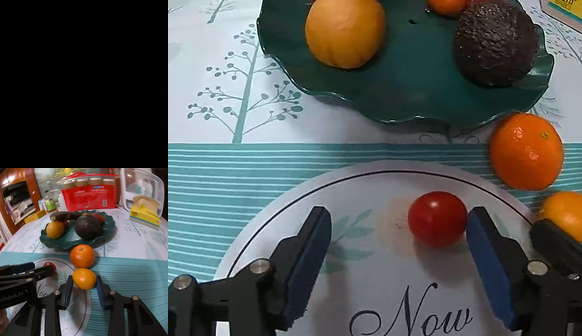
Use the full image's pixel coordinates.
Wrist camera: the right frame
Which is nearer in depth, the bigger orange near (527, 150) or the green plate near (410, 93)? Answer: the bigger orange
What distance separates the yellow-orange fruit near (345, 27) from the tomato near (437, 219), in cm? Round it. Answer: about 12 centimetres
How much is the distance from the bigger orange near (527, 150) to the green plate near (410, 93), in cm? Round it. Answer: about 8 centimetres
